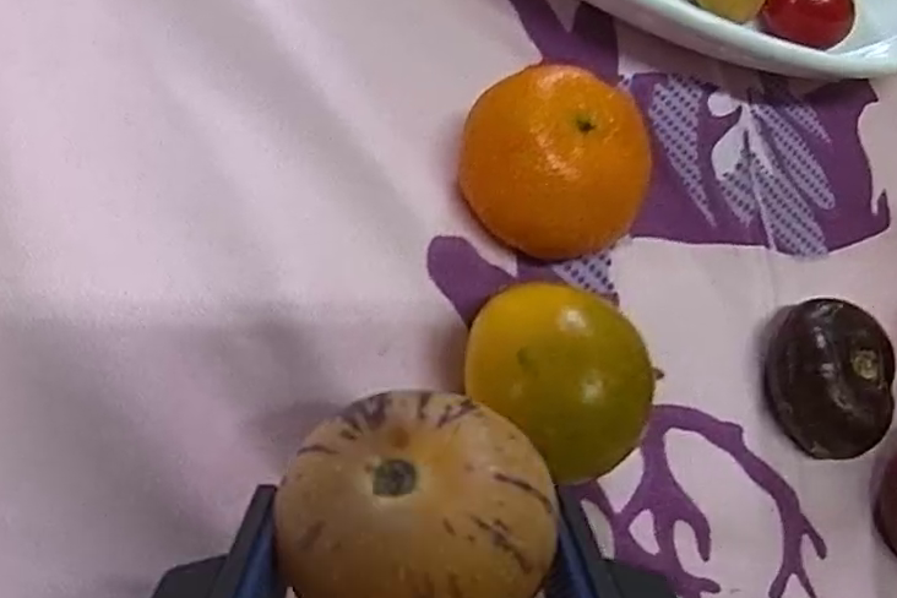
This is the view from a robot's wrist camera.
A robot computes the horizontal offset from the large orange at <558, 143> to the dark purple fruit at <830, 359> in image pixels, with x increasing rightward. Is that offset negative or positive?
Positive.
Which side of the large orange at <558, 143> is the midpoint between the large orange at <558, 143> and the dark purple fruit at <830, 359>, left or right?
Right.
